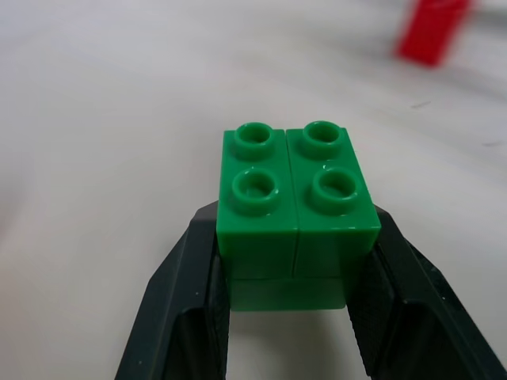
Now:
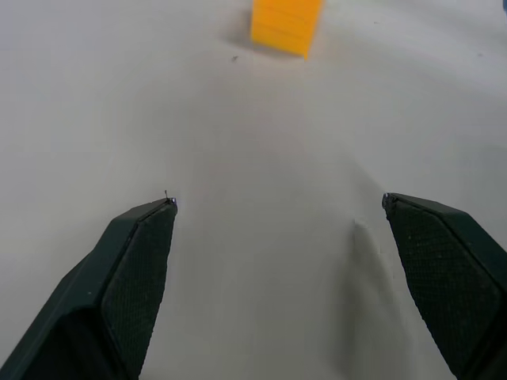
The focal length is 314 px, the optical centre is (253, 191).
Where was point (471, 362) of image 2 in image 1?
on the gripper
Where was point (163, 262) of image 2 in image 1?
on the gripper
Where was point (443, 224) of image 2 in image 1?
on the gripper
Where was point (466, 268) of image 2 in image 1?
on the gripper
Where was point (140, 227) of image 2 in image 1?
on the gripper
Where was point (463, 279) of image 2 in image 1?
on the gripper
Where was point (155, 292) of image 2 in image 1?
on the gripper
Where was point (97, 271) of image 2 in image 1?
on the gripper
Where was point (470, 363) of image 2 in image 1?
on the gripper
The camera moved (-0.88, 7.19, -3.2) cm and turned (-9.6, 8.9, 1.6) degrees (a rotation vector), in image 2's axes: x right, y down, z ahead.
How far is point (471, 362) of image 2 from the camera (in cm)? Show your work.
Match in image 1: it moves with the camera, so can't triangulate
Depth by eye ≈ 6.2 cm
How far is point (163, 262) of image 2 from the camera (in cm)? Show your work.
Match in image 1: it moves with the camera, so can't triangulate
Depth by eye ≈ 8.4 cm
